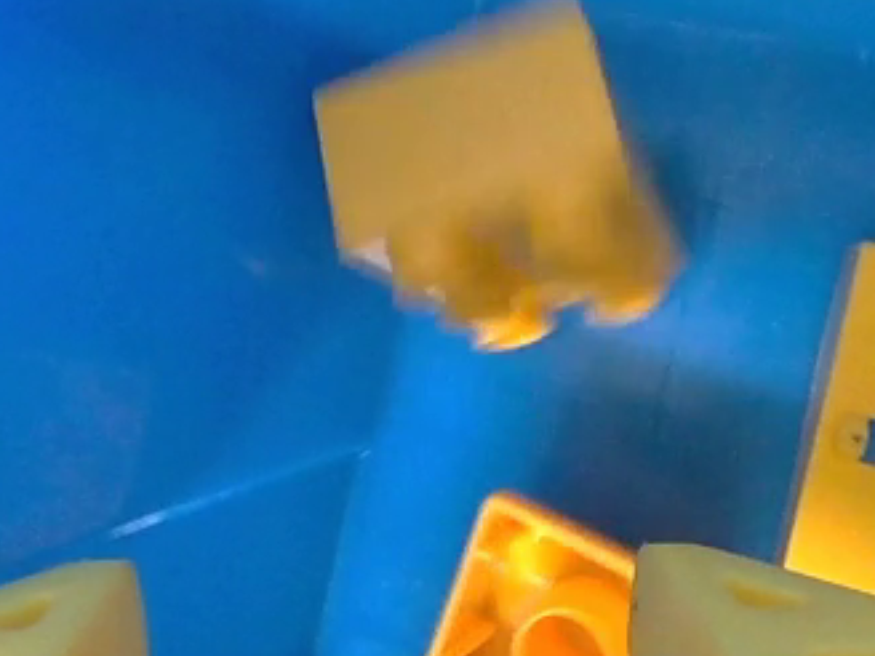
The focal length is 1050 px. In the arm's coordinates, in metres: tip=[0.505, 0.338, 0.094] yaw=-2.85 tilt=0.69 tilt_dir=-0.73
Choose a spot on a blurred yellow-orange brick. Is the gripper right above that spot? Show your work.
Blurred yellow-orange brick: pixel (492, 180)
Where the gripper would land: (510, 528)
Offset right in the picture ≈ 0.004 m
Offset up in the picture ≈ 0.042 m
Picture right, in the arm's axes = (cos(yaw), sin(yaw)) = (cos(-2.85), sin(-2.85)) = (-0.958, -0.287)
Picture up, in the arm's axes = (-sin(yaw), cos(yaw)) = (0.287, -0.958)
Move = offset right × picture right + offset up × picture up = 0.004 × (-0.958, -0.287) + 0.042 × (0.287, -0.958) = (0.008, -0.041) m
New position = tip + move = (0.505, 0.338) + (0.008, -0.041) = (0.513, 0.297) m
Distance to move = √(0.008² + (-0.041)²) = 0.042 m
Lined up (within 0.02 m)? 0.042 ≥ 0.02, so no
